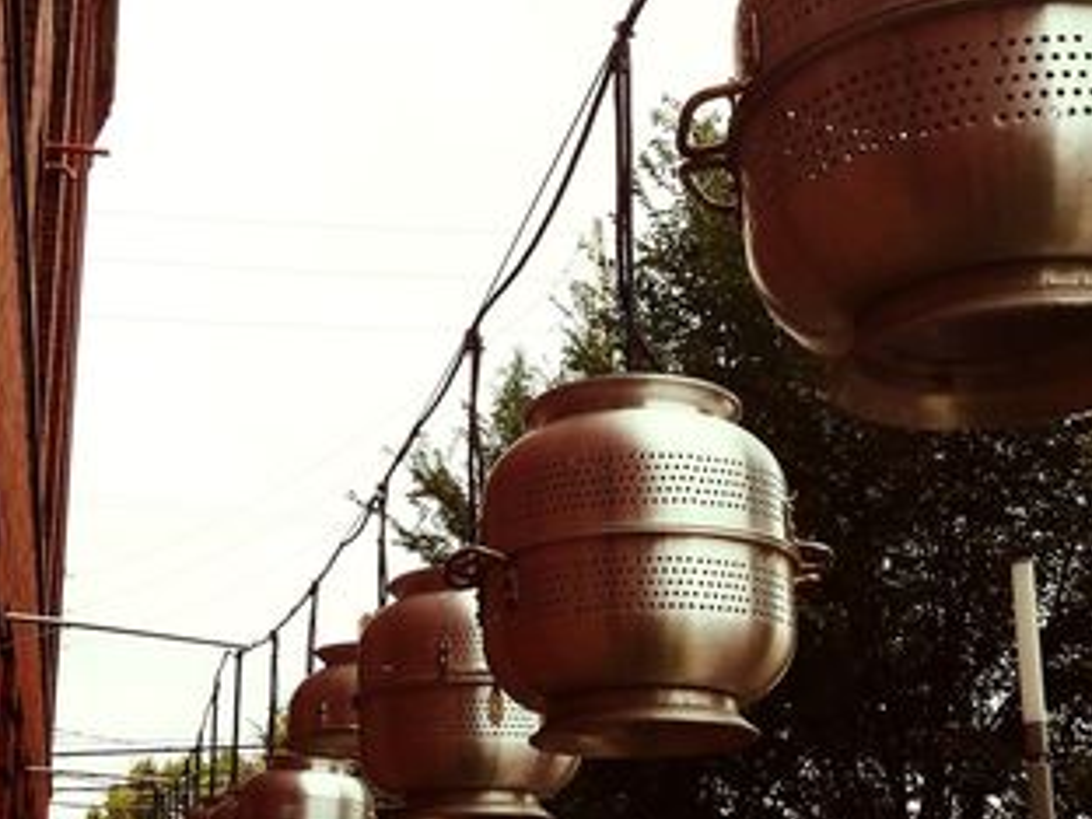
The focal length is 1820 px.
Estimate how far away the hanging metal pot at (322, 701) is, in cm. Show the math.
Edge pixels: (323, 645), (323, 758)
Actual span ~ 31.3 cm
Apparent span = 758 - 645 = 113 px
Depth = focal length * actual span / apparent span = 1820 * 31.3 / 113 = 504.1 cm
